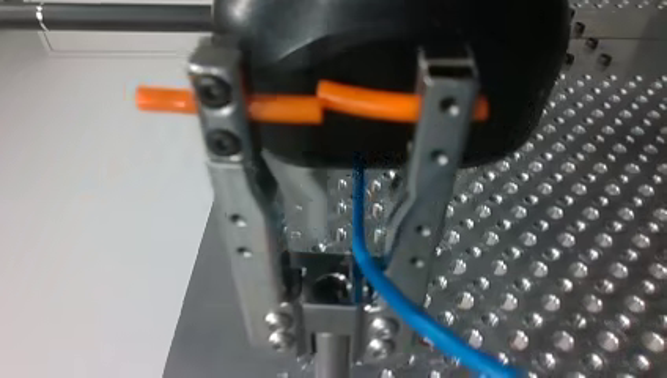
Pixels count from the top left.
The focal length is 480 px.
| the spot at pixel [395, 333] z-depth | 8.8 cm. |
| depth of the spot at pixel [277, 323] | 8.7 cm. |
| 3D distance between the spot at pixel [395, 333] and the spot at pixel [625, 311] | 18.5 cm. |
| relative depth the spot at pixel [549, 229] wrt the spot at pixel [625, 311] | 3.6 cm. |
